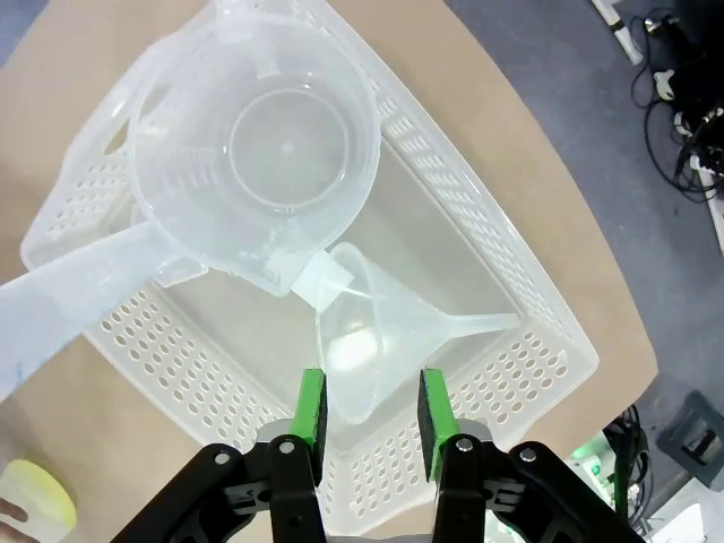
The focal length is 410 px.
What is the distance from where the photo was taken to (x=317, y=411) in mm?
116

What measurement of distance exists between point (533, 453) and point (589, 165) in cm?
125.1

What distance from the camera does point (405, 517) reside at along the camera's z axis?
1.125 ft

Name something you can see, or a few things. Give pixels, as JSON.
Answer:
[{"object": "funnel", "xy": [386, 333]}, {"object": "clear beaker", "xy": [255, 146]}]

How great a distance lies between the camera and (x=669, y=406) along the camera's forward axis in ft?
4.546

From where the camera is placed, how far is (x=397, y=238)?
265 mm

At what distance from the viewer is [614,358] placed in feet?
0.995

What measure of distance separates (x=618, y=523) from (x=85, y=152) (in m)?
0.255

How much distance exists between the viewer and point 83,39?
210 mm

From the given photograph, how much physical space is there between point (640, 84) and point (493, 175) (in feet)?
4.057

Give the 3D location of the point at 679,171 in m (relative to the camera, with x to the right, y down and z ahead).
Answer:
(1.085, -0.365, 1.083)

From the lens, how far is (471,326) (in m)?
0.276

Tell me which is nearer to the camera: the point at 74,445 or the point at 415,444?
the point at 415,444

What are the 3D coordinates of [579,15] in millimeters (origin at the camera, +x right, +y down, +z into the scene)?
(659, -803, 950)

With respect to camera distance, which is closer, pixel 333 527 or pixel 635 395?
pixel 333 527

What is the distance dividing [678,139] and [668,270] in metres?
0.472

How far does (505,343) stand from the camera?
28.8 cm

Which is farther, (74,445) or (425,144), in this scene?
(74,445)
